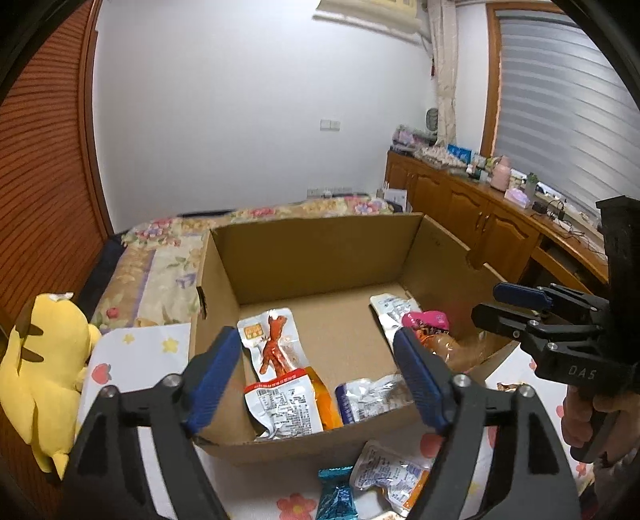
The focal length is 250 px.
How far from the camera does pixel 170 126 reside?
1.37 m

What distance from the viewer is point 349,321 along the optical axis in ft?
1.08

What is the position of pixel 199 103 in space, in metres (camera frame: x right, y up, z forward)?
(-0.868, 1.182, 1.351)

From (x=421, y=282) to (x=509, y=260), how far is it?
118.8 cm

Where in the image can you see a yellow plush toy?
(40, 372)

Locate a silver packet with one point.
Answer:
[392,476]

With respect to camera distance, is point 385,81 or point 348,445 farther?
point 385,81

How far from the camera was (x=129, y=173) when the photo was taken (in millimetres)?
1428

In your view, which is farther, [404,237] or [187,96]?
[187,96]

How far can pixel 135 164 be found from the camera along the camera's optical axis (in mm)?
1411

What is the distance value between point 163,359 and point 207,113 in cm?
181.6

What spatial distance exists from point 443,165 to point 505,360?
63.04 inches

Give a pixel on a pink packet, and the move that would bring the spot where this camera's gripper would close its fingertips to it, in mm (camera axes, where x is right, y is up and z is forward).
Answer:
(426, 322), offset (134, -35, 147)

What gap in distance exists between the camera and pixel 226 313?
0.825 ft

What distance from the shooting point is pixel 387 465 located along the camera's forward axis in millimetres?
162

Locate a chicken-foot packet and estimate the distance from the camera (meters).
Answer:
(272,340), 0.274 meters

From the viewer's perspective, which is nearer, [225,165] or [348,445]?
[348,445]

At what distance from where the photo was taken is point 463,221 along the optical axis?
1397 millimetres

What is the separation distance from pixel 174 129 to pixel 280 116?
2.720ft

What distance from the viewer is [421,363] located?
0.08m

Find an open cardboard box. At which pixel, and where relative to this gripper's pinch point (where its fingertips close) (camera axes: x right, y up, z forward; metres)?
(320,256), offset (0.003, 0.047, 0.202)

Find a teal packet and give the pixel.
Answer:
(336, 496)

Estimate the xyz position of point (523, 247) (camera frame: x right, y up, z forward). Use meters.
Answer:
(1.104, 0.101, 0.982)
